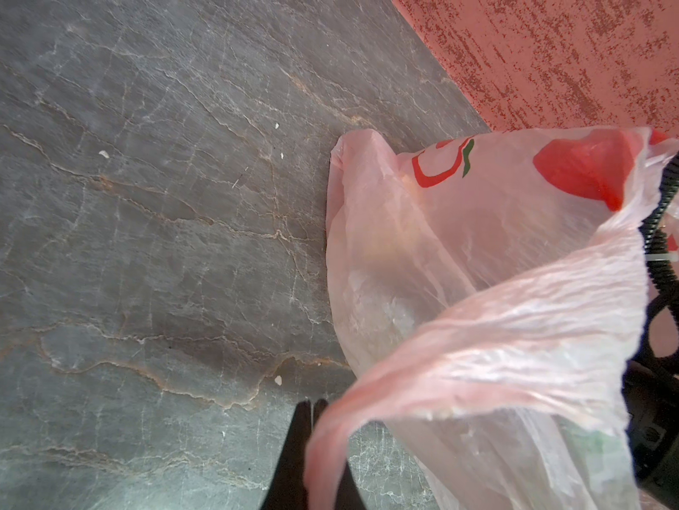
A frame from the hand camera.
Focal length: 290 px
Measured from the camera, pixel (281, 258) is 23.9 centimetres away.
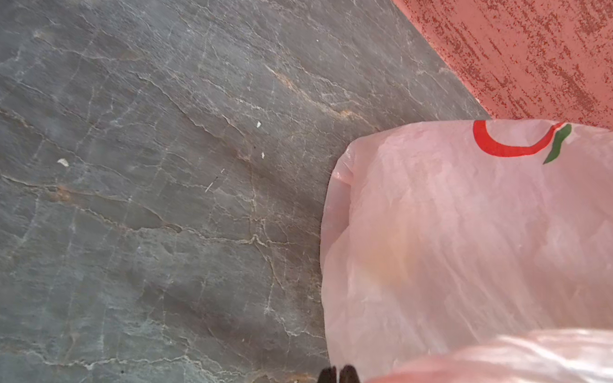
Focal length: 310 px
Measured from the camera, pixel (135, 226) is 22.5 centimetres away.
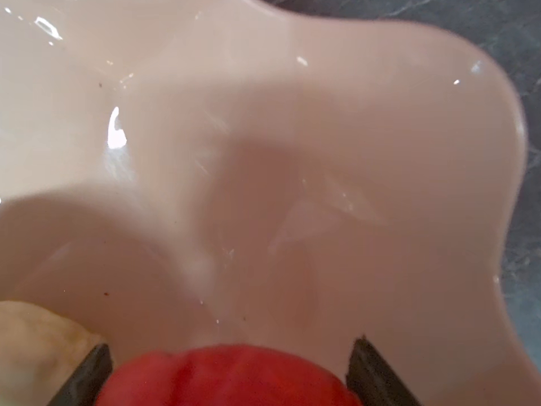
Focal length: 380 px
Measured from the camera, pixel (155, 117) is 11.1 centimetres away.
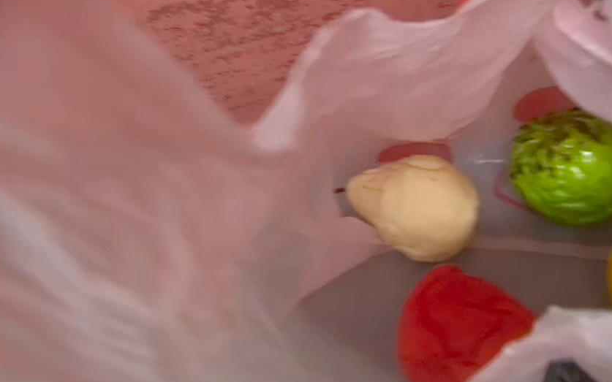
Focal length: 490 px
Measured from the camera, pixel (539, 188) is 32.5 centimetres away.
